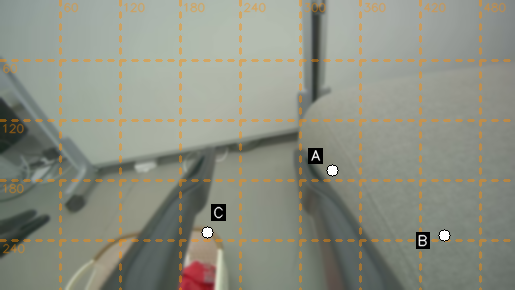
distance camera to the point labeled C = 41 cm
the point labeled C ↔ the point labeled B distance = 38 cm
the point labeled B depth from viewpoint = 16 cm
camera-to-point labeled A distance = 29 cm
